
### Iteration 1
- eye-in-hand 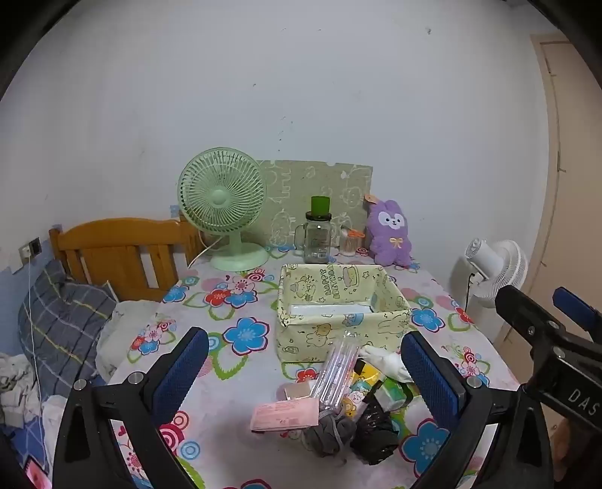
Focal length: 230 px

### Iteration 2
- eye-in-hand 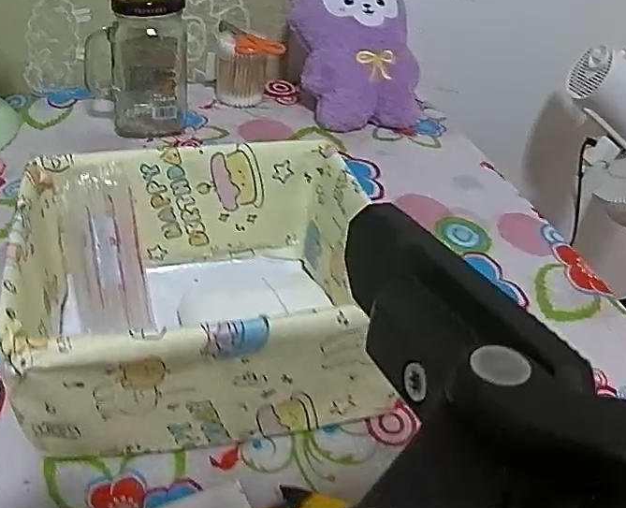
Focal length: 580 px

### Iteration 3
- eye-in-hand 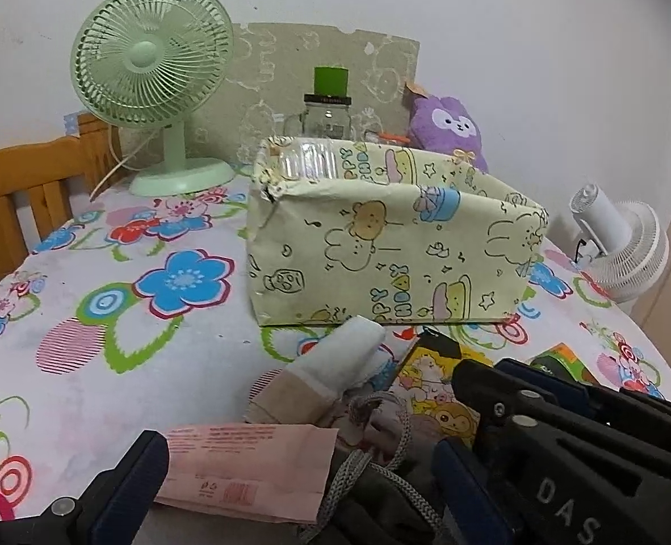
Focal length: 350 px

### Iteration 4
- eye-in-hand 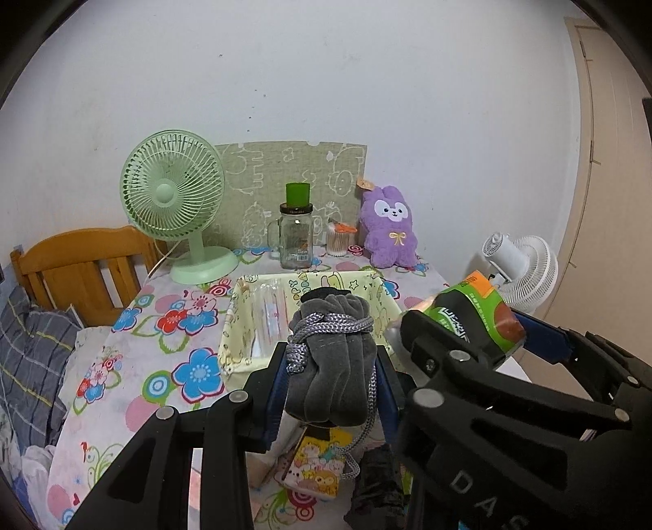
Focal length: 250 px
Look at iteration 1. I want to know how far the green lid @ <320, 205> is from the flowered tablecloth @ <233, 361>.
43.3 cm
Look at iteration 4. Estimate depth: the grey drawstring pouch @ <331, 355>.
9.1 cm
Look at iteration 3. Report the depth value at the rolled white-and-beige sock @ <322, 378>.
16.9 cm
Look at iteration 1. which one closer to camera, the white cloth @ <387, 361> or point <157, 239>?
the white cloth @ <387, 361>
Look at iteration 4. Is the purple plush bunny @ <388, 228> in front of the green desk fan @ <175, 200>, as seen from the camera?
no
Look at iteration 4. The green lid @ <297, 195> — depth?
48.5 cm
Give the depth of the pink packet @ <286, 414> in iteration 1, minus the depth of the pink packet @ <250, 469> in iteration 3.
12.0 cm
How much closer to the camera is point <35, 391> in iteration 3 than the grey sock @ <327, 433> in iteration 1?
5.2 cm
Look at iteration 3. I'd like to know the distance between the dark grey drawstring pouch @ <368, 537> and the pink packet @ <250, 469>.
4.8 cm
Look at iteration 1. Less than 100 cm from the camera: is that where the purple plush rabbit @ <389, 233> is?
yes
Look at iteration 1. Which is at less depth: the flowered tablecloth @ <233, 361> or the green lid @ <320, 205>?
the flowered tablecloth
